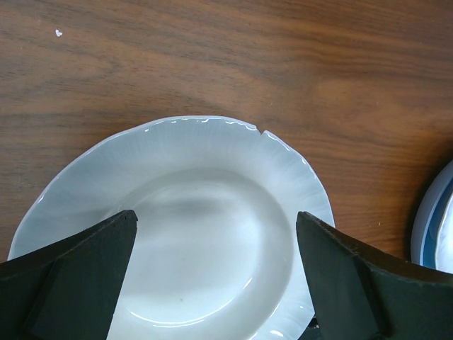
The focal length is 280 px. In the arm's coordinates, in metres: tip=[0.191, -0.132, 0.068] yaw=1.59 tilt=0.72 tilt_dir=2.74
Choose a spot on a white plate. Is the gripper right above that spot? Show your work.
White plate: pixel (216, 189)
Going straight down, the gripper lands at: (194, 194)
Error right in the picture ~ 0.016 m
Error up in the picture ~ 0.003 m
Picture right, in the arm's axes = (cos(yaw), sin(yaw)) = (cos(1.59), sin(1.59)) = (-0.019, 1.000)
Picture up, in the arm's axes = (-sin(yaw), cos(yaw)) = (-1.000, -0.019)
Move = error right * picture right + error up * picture up = 0.016 * (-0.019, 1.000) + 0.003 * (-1.000, -0.019) = (-0.003, 0.016) m
New position = tip + move = (0.191, -0.132) + (-0.003, 0.016) = (0.188, -0.116) m
Distance to move = sqrt((-0.003)**2 + 0.016**2) = 0.016 m
Lined up (within 0.02 m)? 0.016 < 0.02, so yes
